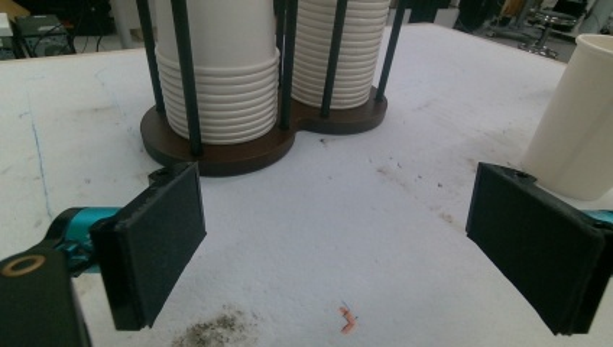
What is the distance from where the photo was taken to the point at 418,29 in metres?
0.582

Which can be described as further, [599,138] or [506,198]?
[599,138]

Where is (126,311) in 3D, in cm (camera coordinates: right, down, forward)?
(-3.6, 2.8, 6.3)

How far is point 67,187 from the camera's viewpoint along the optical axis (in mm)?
172

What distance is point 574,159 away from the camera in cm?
20.1

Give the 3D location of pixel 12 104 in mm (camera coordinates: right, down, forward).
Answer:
(-220, -51, 233)

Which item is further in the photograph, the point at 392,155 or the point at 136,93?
the point at 136,93

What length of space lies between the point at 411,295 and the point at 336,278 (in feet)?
0.114

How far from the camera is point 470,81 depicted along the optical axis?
1.248 feet

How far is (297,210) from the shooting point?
17.7cm

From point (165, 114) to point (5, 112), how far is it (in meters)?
0.117

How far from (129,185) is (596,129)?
0.276 metres

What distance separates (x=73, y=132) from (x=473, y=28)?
4.007 meters

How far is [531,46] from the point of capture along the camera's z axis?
2784mm

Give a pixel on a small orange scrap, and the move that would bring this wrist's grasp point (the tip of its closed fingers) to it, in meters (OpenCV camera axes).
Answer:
[349, 318], offset (0.008, 0.053, 0.016)

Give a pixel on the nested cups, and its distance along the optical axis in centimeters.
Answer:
[217, 101], 18.0 centimeters

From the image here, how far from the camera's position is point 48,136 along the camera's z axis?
20.6 cm

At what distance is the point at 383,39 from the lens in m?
0.493

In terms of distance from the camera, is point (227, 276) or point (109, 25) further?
point (109, 25)
